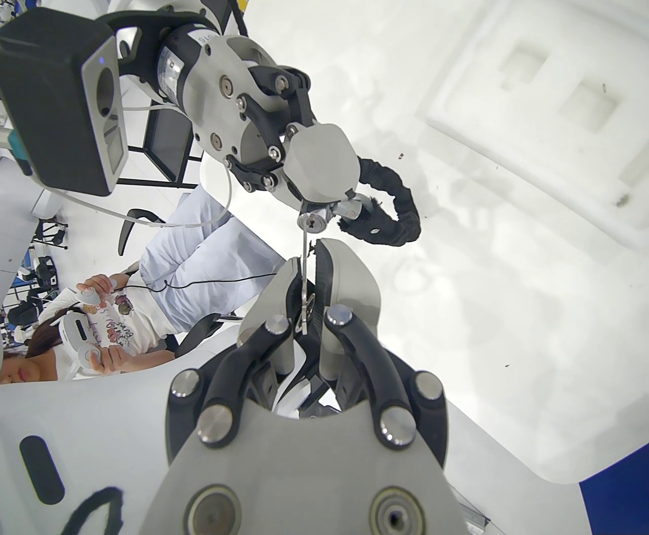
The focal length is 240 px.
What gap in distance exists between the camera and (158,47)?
0.149 meters

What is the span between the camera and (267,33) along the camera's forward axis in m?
0.474

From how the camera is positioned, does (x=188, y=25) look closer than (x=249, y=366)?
No

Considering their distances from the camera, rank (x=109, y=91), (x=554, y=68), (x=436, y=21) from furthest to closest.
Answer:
(x=436, y=21)
(x=554, y=68)
(x=109, y=91)

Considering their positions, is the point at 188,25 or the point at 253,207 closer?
the point at 188,25

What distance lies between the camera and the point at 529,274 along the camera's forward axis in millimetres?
325

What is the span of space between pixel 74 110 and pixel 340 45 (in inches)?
18.54

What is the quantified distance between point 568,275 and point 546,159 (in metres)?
0.158

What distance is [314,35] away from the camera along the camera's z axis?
1.397 ft

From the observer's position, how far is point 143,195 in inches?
79.24

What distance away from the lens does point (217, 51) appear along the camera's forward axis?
13.3cm

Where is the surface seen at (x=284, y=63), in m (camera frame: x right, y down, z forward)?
(-0.065, -0.386, 0.467)

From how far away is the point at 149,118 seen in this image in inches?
43.35

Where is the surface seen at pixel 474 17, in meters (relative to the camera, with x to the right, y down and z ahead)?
(0.220, -0.335, 0.303)

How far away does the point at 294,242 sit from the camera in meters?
0.527

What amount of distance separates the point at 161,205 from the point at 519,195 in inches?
86.72

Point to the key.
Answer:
(304,262)

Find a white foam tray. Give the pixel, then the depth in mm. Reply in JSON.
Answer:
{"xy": [537, 116], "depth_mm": 271}

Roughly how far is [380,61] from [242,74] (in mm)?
356

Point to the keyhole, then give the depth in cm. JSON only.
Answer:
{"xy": [311, 223], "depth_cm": 14.9}
